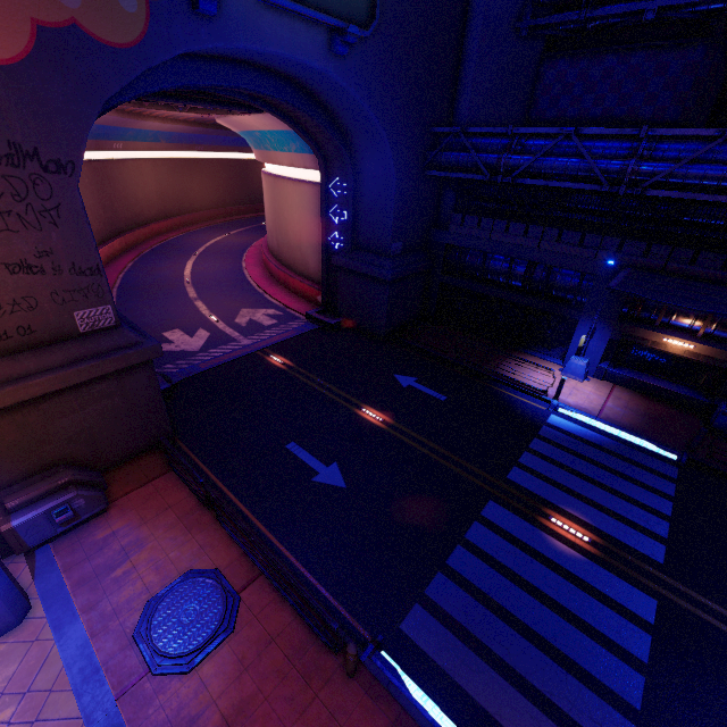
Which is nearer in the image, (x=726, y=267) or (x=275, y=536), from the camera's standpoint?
(x=275, y=536)

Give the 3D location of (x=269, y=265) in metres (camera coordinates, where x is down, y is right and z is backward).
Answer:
(-8.23, -7.85, -30.44)

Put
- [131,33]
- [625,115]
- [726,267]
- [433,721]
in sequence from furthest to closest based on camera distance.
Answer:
1. [625,115]
2. [726,267]
3. [131,33]
4. [433,721]

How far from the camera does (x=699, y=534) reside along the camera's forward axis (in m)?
11.1

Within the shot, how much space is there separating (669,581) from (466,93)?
21.7 metres

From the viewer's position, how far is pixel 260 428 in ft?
46.8

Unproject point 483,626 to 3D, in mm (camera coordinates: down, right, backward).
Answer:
(6251, 2849, -8641)

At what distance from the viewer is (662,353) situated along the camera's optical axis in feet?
55.7

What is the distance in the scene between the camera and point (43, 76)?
7.99m

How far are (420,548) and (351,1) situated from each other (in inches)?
686

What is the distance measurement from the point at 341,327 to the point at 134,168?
32.6 m

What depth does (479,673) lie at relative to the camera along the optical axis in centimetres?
786

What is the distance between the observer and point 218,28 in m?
10.1

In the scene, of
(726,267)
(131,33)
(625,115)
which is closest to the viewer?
(131,33)

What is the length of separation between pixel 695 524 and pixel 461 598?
27.3ft

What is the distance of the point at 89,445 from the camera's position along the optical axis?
1115 centimetres

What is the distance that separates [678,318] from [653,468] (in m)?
6.91

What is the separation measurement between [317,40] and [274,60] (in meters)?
1.61

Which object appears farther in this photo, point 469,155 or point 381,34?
point 469,155

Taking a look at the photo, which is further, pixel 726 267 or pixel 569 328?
pixel 569 328

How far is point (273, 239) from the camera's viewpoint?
99.0 ft

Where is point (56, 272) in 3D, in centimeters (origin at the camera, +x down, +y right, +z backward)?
(-236, -792, -938)

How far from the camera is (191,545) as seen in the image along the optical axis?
386 inches
